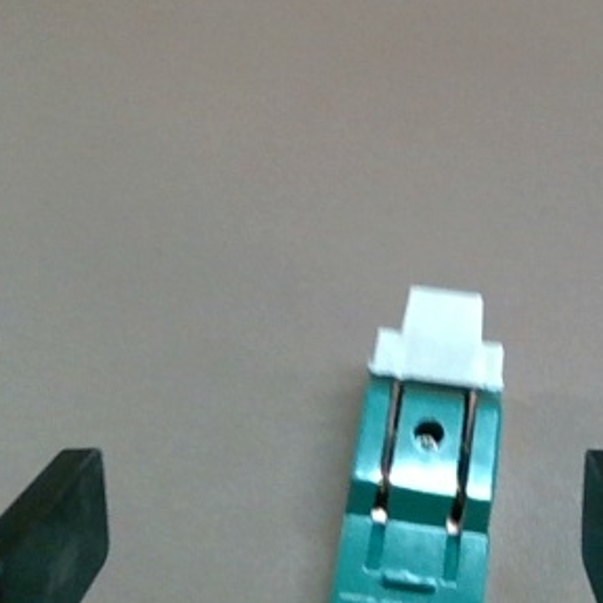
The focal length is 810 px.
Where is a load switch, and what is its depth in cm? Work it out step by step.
Position in the image: (426, 560)
Edges: (349, 487), (491, 504)
Size in the image = √((491 − 349)² + (504 − 487)²) = 143 px
Physical size ≈ 4.0 cm
Depth = focal length × physical size / size in the image = 810 × 4.0 / 143 = 22.7 cm
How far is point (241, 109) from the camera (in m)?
0.343
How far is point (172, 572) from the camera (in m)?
0.254
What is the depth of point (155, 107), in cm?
34.3
